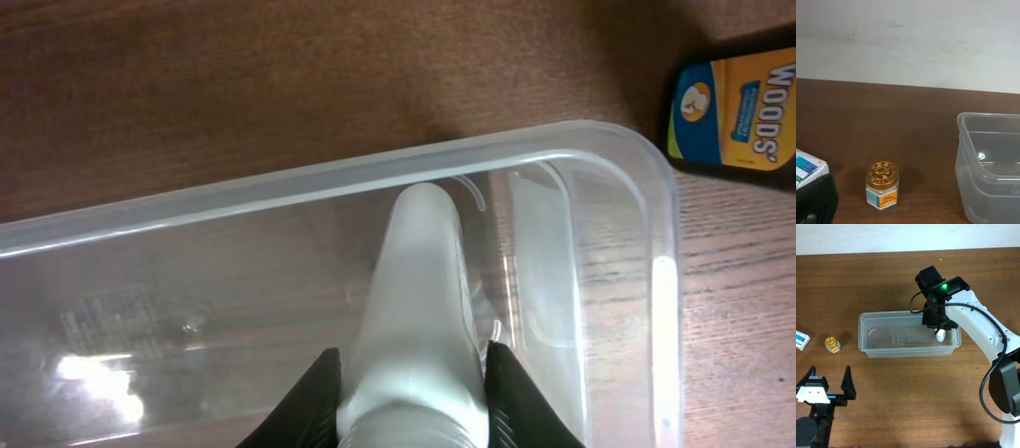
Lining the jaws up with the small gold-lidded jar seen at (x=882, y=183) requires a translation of 6.4 centimeters left and 10.8 centimeters down.
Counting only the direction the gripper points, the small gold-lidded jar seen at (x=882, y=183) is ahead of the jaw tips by 10.6 centimeters.
